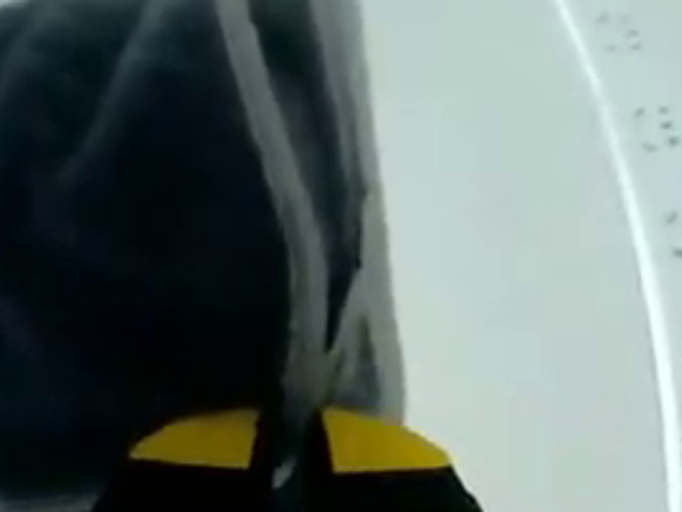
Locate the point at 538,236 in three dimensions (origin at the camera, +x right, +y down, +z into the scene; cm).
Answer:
(6.5, -0.4, 16.9)

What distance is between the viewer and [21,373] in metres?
0.111

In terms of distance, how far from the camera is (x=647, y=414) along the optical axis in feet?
0.550

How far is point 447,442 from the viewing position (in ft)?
0.511

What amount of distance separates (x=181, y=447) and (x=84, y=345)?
40mm

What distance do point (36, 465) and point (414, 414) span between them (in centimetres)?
10.4

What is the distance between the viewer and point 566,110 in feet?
0.584

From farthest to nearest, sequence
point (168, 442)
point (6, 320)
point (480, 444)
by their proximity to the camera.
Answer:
1. point (480, 444)
2. point (6, 320)
3. point (168, 442)

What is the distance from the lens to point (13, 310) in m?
0.113

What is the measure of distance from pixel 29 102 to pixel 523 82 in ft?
0.525

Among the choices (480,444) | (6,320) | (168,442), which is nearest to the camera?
(168,442)

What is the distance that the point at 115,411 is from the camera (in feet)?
0.371

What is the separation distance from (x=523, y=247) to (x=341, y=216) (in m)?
0.074

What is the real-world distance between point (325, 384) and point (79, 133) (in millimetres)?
87

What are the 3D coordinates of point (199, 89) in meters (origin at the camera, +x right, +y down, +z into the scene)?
(-0.035, -0.040, 0.124)

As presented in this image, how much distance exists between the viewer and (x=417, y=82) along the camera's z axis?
0.557ft

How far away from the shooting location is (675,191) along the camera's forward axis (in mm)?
182

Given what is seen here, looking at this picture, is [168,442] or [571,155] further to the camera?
[571,155]

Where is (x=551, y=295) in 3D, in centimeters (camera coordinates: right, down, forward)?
(6.9, 1.5, 16.7)

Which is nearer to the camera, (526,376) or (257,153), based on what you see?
(257,153)

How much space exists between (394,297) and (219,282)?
5.6 cm

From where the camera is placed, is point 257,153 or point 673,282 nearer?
point 257,153

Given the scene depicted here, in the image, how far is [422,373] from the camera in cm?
15.7
